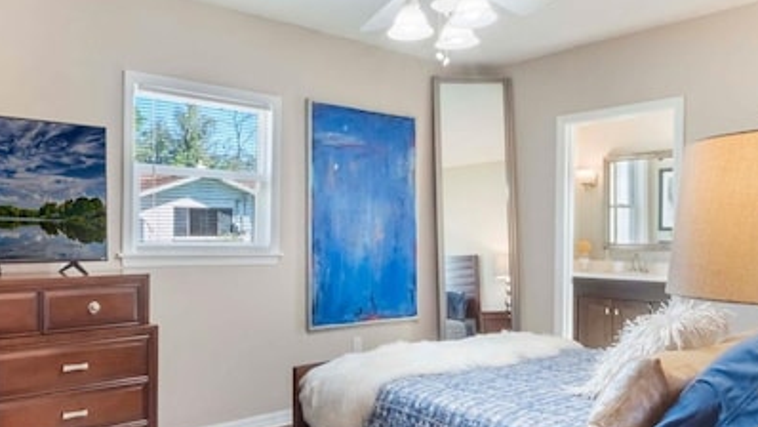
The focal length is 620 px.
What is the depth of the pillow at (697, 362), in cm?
197.4
